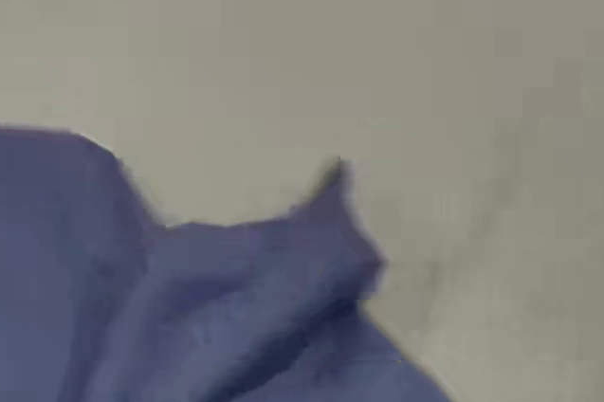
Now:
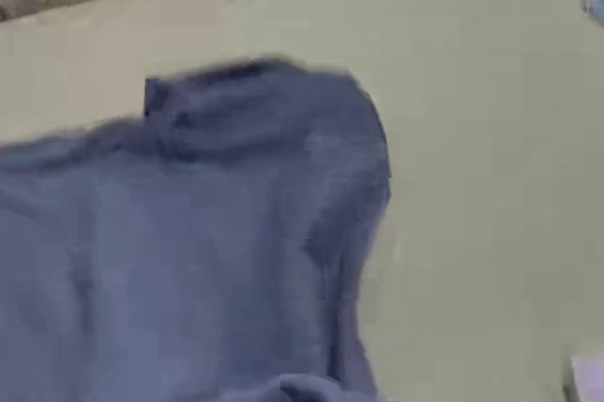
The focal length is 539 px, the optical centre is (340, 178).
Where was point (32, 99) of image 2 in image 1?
out of view
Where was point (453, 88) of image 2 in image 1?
out of view
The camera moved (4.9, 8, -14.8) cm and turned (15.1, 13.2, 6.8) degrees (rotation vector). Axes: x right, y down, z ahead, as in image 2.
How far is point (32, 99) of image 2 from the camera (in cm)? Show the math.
Same point in image 1: out of view, so can't triangulate
Depth ≈ 61.1 cm
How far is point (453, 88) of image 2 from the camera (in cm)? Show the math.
Same point in image 1: out of view, so can't triangulate
Depth ≈ 49.9 cm
